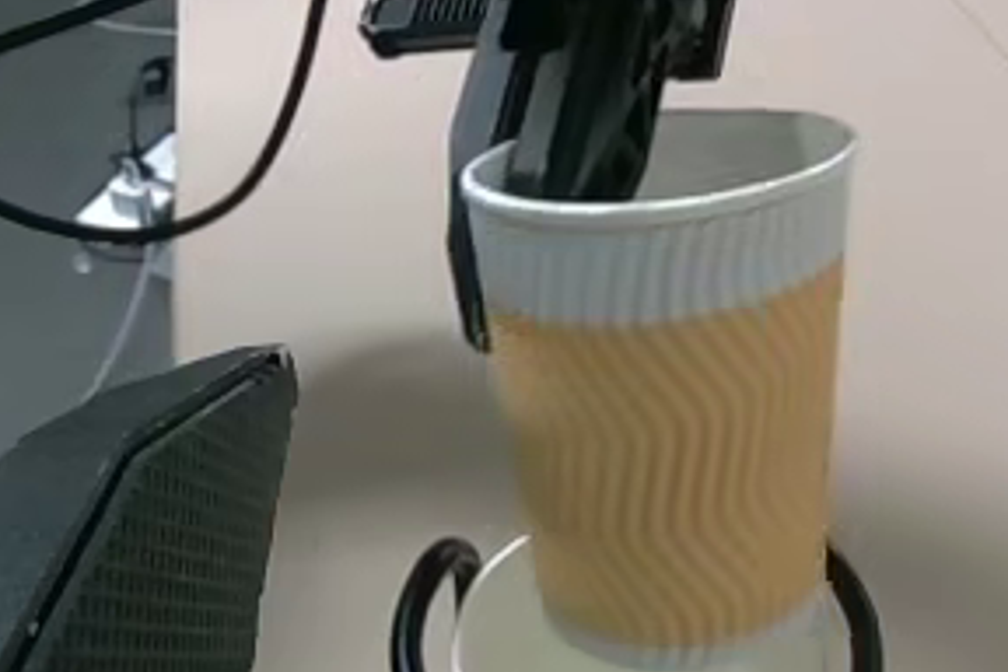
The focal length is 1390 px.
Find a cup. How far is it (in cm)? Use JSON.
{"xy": [666, 323], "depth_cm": 20.7}
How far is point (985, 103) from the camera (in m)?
0.642
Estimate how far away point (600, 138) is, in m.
0.257
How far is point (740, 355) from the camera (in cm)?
21.2
